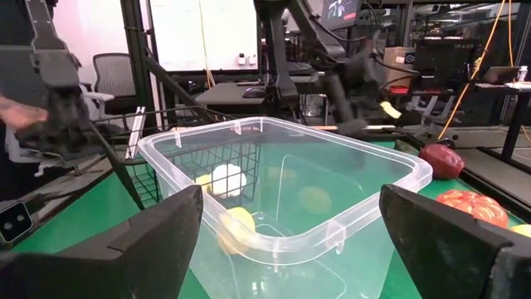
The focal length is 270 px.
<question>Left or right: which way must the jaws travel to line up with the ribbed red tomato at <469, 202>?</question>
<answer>It's right for the ribbed red tomato at <469, 202>.</answer>
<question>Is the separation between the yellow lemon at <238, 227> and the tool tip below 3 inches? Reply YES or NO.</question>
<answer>YES</answer>
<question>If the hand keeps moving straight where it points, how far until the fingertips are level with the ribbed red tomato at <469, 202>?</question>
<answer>Roughly 20.2 centimeters ahead of the tips.</answer>
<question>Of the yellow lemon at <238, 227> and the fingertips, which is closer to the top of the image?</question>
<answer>The fingertips are nearer the top of the image than the yellow lemon at <238, 227>.</answer>
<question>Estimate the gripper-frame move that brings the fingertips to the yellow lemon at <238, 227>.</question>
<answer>It's 2.7 centimeters to the left, 3.4 centimeters down and 2.6 centimeters forward.</answer>
